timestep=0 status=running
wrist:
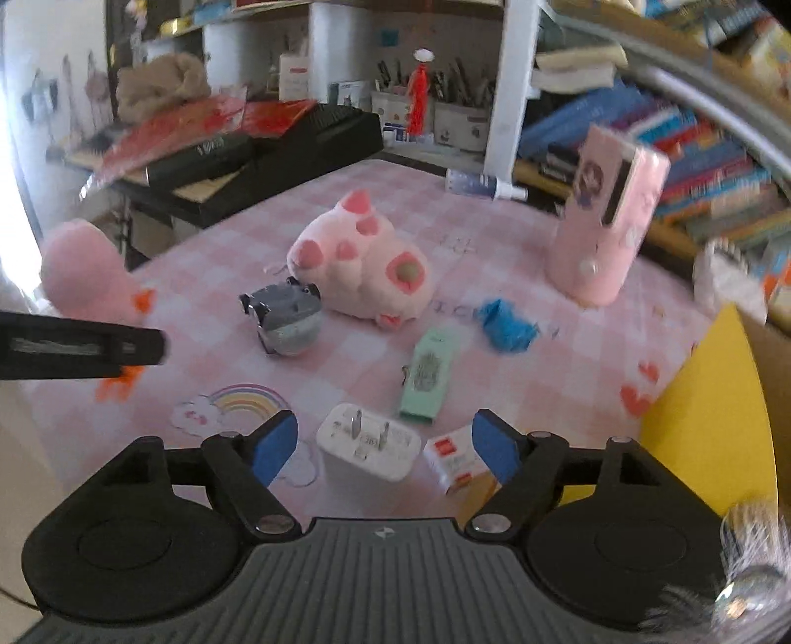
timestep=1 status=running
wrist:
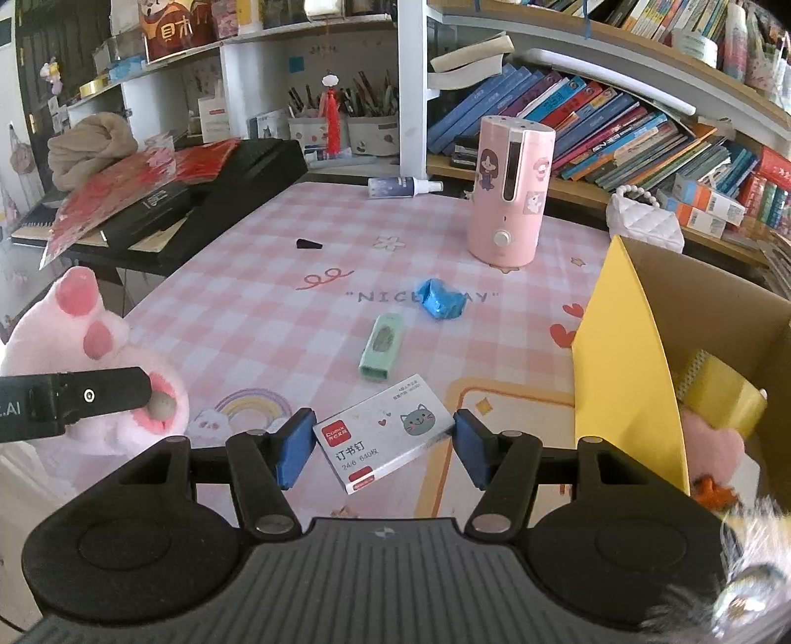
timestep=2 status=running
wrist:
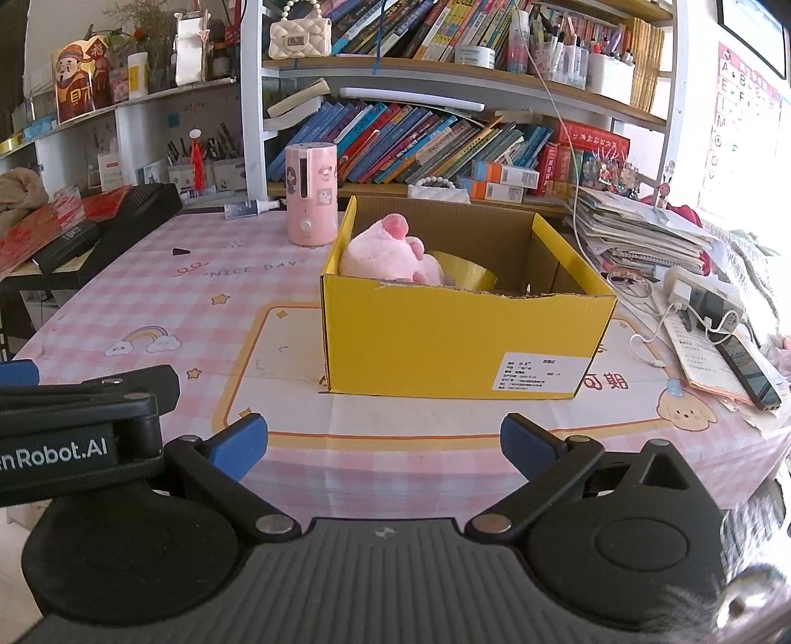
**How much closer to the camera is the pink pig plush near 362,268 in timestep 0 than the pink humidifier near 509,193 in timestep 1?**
10.3cm

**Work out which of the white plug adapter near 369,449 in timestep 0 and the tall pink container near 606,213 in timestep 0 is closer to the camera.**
The white plug adapter

